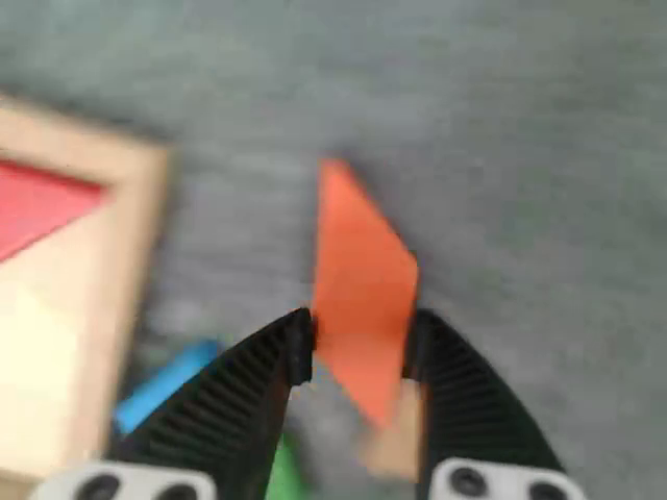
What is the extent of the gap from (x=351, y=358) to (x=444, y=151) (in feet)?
0.191

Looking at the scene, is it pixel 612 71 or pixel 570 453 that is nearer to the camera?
pixel 612 71

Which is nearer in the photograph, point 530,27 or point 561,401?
point 530,27

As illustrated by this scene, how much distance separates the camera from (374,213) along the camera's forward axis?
112 millimetres

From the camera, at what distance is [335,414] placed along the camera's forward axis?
0.453ft

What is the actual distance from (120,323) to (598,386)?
0.131 meters

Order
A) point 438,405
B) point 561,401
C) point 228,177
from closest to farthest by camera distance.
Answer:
point 438,405, point 228,177, point 561,401

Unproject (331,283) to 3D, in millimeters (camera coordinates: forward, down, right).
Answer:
(116, 8, -3)

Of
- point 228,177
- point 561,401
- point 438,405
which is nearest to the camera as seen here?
point 438,405

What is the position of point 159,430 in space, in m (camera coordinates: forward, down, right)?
(0.084, 0.032, -0.033)

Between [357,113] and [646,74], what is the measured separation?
66 mm

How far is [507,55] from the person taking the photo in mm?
106

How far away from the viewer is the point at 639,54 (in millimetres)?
106

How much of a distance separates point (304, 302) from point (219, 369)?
0.033 meters

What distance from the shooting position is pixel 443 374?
10.1 centimetres

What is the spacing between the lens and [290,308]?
0.126 m

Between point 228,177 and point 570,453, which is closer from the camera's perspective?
point 228,177

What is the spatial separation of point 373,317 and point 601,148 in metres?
0.069

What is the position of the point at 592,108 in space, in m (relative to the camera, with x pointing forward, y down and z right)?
(0.110, -0.033, 0.058)

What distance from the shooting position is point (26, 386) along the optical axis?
135mm

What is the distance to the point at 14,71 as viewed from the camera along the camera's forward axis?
0.355 ft

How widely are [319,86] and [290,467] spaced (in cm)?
10.5

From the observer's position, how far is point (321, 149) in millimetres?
113
